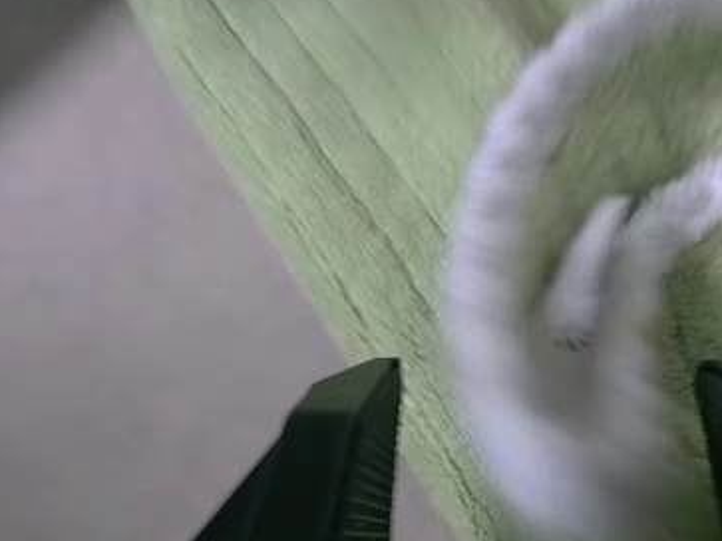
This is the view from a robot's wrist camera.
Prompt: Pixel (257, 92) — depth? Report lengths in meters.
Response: ~0.18 m

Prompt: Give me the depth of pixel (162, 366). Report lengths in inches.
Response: ~8 in

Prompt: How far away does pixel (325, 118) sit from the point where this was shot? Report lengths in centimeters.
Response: ~17 cm

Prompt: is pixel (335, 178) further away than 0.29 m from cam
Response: No

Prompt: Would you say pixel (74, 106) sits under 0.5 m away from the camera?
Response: Yes

